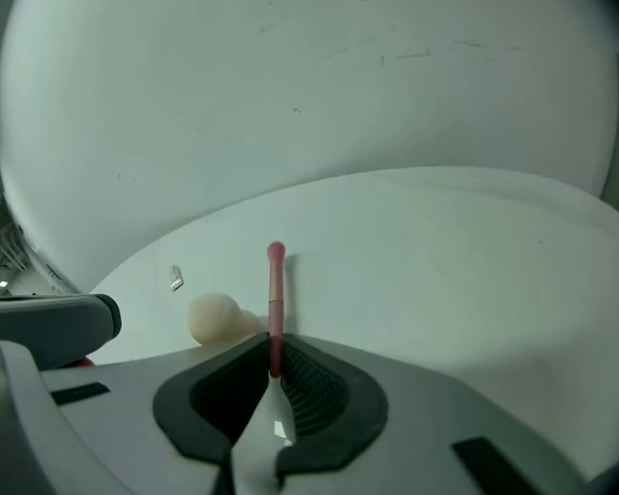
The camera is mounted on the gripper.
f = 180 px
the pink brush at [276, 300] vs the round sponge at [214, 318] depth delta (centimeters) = 3.4
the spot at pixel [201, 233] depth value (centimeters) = 31.7
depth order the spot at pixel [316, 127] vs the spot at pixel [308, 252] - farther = spot at pixel [316, 127]
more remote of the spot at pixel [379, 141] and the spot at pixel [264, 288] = spot at pixel [379, 141]
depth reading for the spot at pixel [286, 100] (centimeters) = 24.9
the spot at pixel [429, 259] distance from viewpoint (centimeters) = 14.1
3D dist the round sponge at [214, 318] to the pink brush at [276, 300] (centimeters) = 4.6
